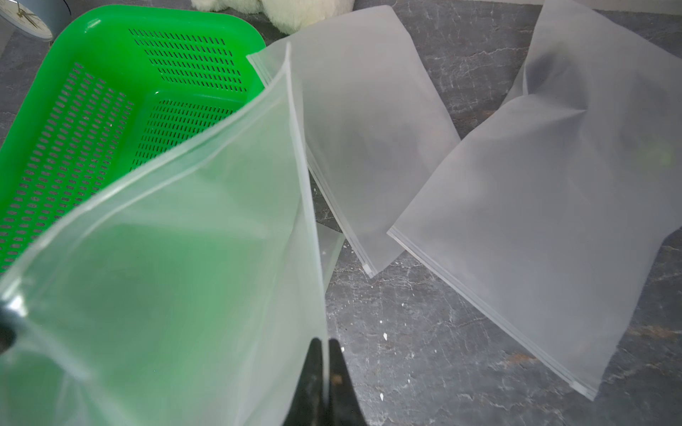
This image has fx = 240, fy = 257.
**distance from camera to the spot at (366, 156)?**
About 262 millimetres from the camera.

**Distance of the spot at (362, 186) from the lens?**
Somewhere near 264 millimetres.

**what is distance of the spot at (111, 93) to the camera**
About 320 millimetres.

**I need the actual distance from the spot at (362, 186) to the spot at (541, 350), not the on-screen one.**
Approximately 245 millimetres.

**How much farther from the camera is the spot at (506, 267) than the spot at (288, 411)?**
197 millimetres more distance.

**Along the viewing direction, how far away is the spot at (541, 350)?**
That's 248 millimetres.

**At what distance from the camera does the spot at (608, 180) appear?**
The spot at (608, 180) sits about 256 millimetres away.

**What's the spatial distance between the spot at (288, 411) and the spot at (506, 267)?**
About 285 millimetres apart.

